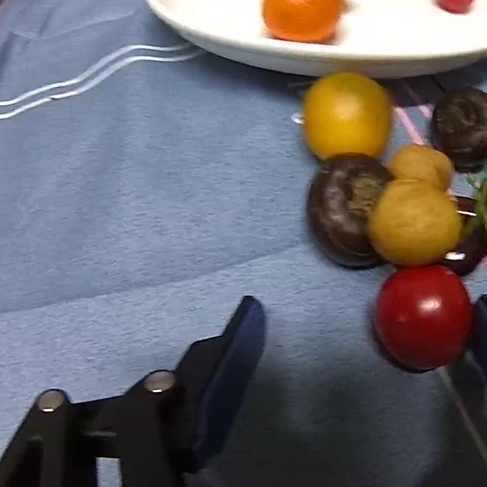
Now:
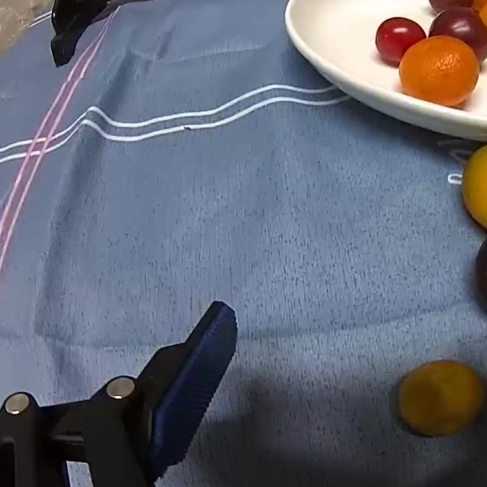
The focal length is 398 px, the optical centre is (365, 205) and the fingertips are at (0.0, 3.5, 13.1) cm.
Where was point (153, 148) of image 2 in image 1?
[21, 122]
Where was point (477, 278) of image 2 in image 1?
[309, 217]
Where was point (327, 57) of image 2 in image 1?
[180, 12]
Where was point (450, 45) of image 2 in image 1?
out of view
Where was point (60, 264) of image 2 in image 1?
out of view
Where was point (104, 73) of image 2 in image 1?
out of view
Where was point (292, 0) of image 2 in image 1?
out of view
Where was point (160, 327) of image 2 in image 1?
[15, 293]
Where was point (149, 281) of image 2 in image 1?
[8, 249]
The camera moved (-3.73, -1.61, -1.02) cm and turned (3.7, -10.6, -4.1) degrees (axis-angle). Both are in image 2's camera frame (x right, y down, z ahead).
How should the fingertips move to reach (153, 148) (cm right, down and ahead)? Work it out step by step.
In image 1: (21, 122)
Lens distortion: too large to triangulate
Depth by eye: about 20.6 cm
Right of the camera: about -12.3 cm
Down from the camera: about -3.3 cm
Offset = (right, down, depth) - fingertips = (-12.3, -3.3, 20.6) - (0.0, 3.5, 13.1) = (-12.3, -6.8, 7.5) cm
If I closed now, would that point be between the fingertips? no
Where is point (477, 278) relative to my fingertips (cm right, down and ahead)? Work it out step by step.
In image 1: (309, 217)
Lens distortion: small
With the camera's turn undone = (309, 217) rotated by (-3.7, 10.6, 4.1) degrees = (381, 241)
Shift in x = 381 - 477 = -96 px
Pixels from centre = 381 - 365 = 16 px
Depth = (focal length * move right - pixels from centre * move ahead) / shift = (398 * (-3.73) - 16 * (-1.02)) / (-96) = (-1484.54 - (-16.32)) / (-96) = -1468.22 / (-96) = 15.3 cm
Right of the camera: about 4.5 cm
Down from the camera: about 2.9 cm
Offset = (right, down, depth) - fingertips = (4.5, 2.9, 15.3) - (0.0, 3.5, 13.1) = (4.5, -0.6, 2.2) cm
If I closed now, would that point be between the fingertips? no
